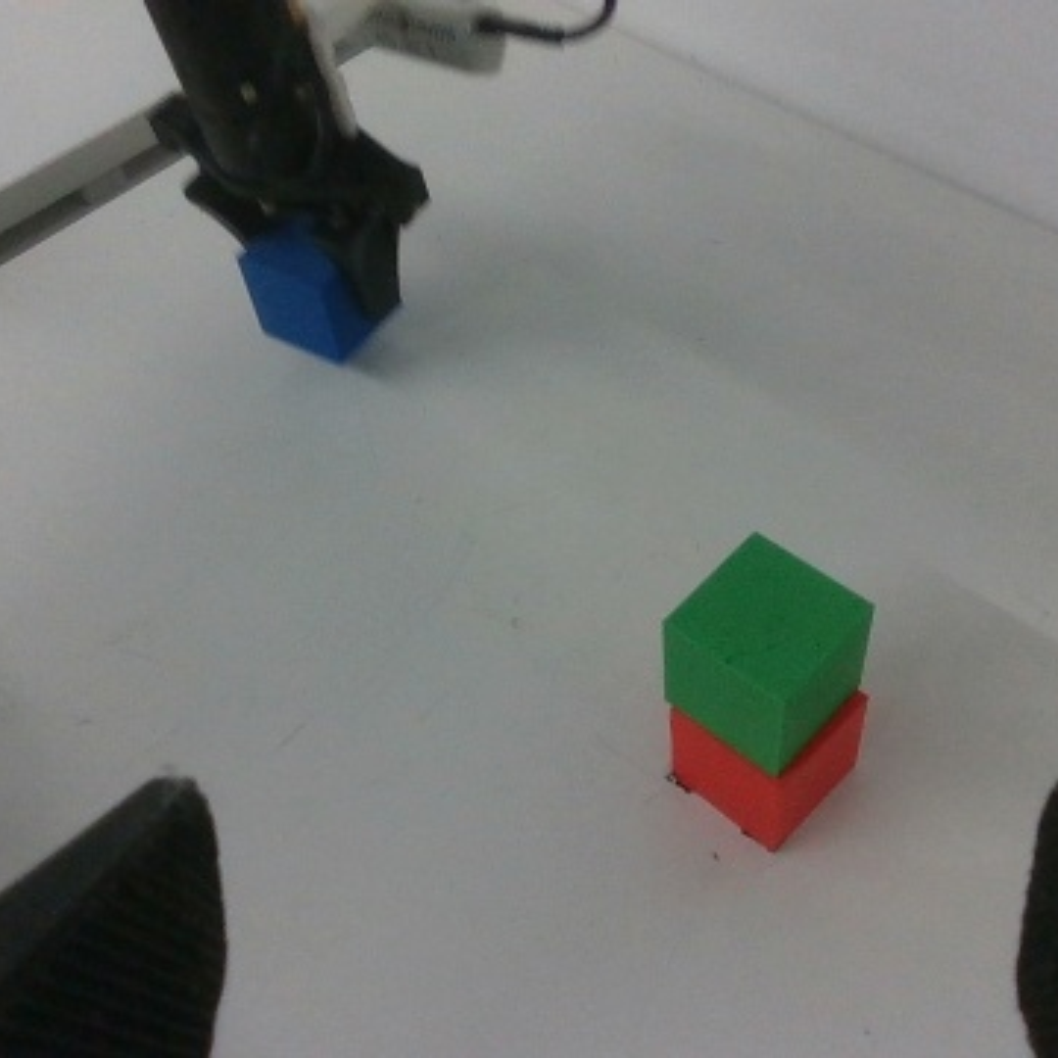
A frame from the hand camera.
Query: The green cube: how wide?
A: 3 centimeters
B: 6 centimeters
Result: B: 6 centimeters
